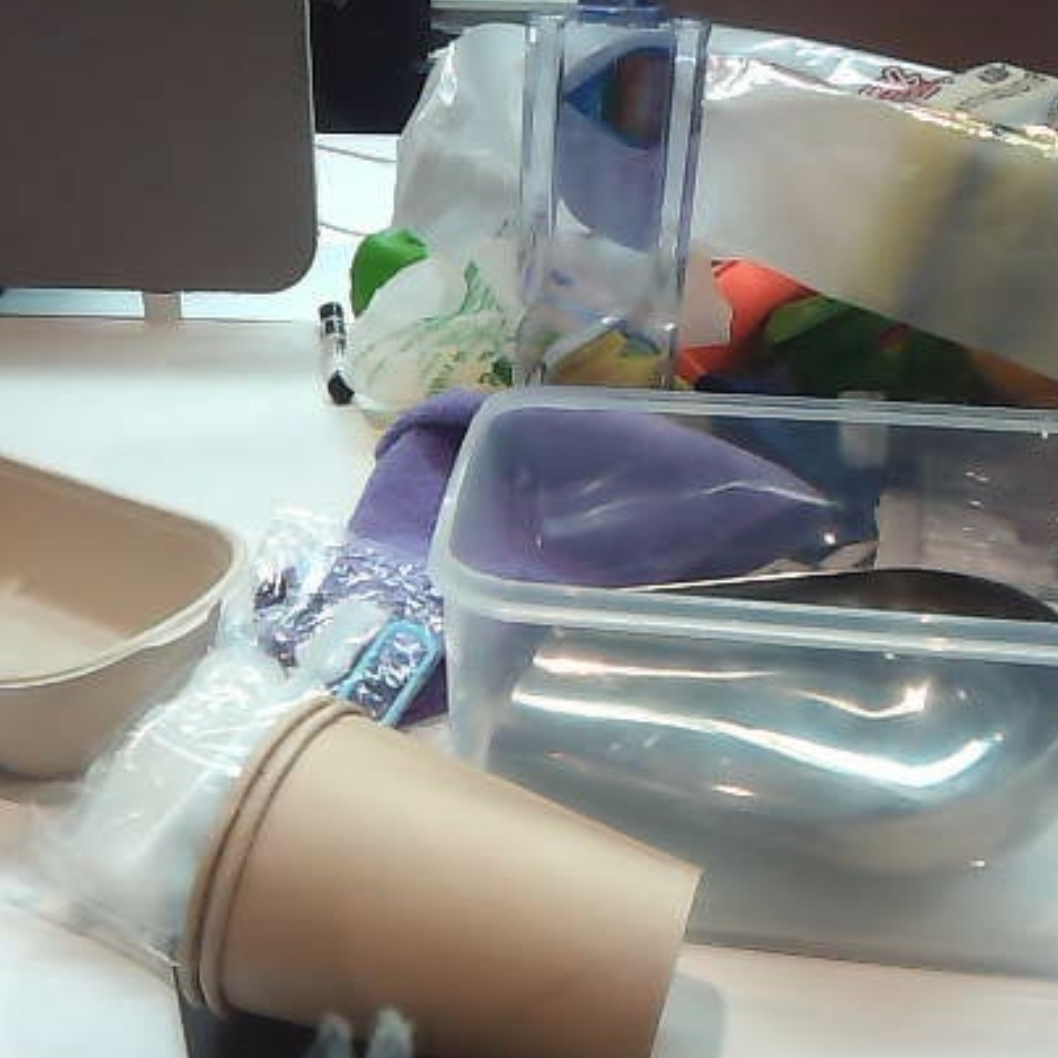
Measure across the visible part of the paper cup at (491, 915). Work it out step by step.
Real size: about 9.8 cm
Opposite edges: (214, 839), (673, 965)
Size in the image = sqrt((673 - 214)^2 + (965 - 839)^2) = 476 px
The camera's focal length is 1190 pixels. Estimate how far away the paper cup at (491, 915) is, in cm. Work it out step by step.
Depth = focal length * real size / size in the image = 1190 * 9.8 / 476 = 24.5 cm
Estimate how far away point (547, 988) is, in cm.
24.5
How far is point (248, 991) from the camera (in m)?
0.259
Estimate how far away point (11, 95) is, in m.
0.635
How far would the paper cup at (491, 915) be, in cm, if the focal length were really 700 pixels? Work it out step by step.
Depth = focal length * real size / size in the image = 700 * 9.8 / 476 = 14.4 cm
